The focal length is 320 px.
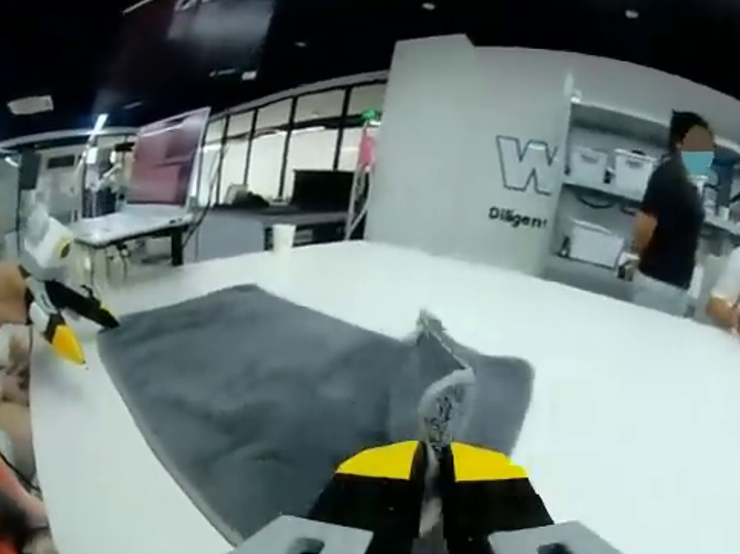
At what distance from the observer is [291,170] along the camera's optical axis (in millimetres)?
4493

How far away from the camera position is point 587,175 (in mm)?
1755

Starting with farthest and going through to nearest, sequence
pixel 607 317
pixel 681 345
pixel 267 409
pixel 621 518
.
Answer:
pixel 607 317
pixel 681 345
pixel 267 409
pixel 621 518

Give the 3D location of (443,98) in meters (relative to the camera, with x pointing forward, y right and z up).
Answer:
(2.565, 0.601, 1.628)

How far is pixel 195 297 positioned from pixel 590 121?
2589 mm

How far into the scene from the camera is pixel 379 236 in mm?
3040

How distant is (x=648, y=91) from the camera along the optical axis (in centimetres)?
160.5

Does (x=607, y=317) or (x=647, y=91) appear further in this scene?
(x=647, y=91)

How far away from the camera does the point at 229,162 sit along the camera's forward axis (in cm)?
534.8

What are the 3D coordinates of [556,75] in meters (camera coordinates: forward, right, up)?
(2.072, 1.519, 1.808)

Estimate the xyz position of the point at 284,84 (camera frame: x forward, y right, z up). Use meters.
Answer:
(4.100, -1.375, 2.836)

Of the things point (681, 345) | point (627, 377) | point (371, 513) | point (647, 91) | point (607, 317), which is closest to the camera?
point (371, 513)

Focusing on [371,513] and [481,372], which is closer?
[371,513]

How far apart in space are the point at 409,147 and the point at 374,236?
2.940 ft

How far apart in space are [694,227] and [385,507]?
1.566m

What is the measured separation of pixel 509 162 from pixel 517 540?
2868 millimetres

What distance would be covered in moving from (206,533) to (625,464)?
0.348m

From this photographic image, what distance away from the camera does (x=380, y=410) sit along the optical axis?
28.6 centimetres

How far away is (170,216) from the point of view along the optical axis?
0.594m

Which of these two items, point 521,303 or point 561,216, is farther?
point 561,216

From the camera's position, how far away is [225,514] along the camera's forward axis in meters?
0.154

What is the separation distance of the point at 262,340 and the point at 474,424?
278 mm

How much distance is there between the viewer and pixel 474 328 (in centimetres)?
51.3
